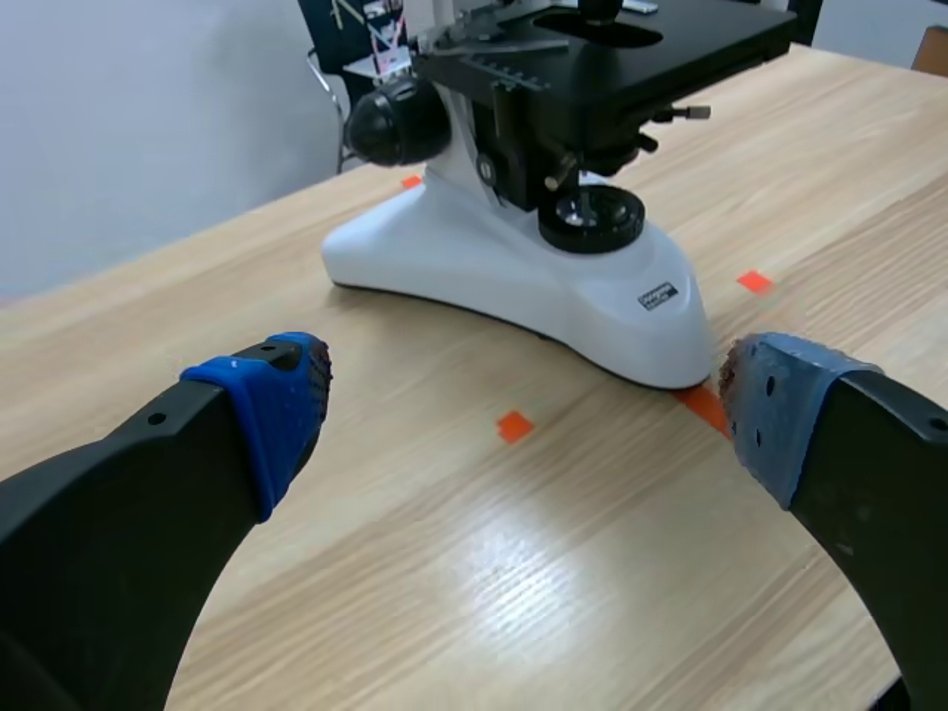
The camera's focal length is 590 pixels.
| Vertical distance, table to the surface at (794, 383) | 20.1cm |
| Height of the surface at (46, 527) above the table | 22.9cm |
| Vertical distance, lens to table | 27.9cm |
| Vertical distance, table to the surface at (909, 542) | 19.8cm |
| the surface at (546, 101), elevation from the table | 18.0cm |
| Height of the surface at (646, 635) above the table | 0.0cm |
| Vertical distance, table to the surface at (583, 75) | 18.4cm |
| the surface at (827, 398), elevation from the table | 20.4cm |
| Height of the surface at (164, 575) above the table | 20.7cm |
